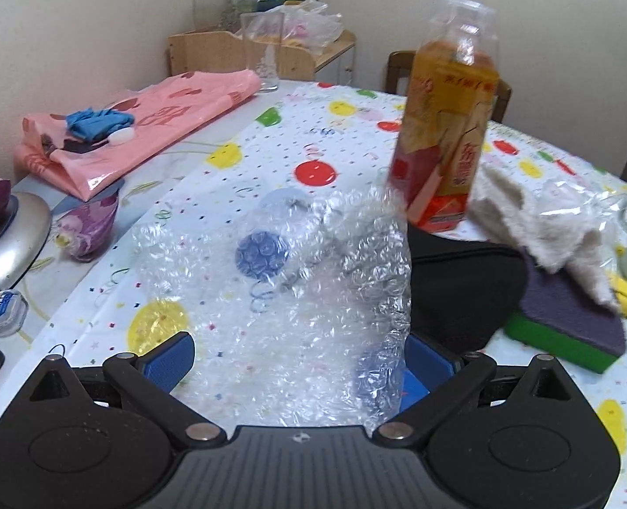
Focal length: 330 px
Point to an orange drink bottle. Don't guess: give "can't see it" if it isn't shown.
(448, 118)
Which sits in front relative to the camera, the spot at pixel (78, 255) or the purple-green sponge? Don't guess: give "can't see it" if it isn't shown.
The purple-green sponge.
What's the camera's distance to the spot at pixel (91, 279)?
About 20.7 centimetres.
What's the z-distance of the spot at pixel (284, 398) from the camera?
About 16.2 centimetres.
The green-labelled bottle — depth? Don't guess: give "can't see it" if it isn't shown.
can't see it
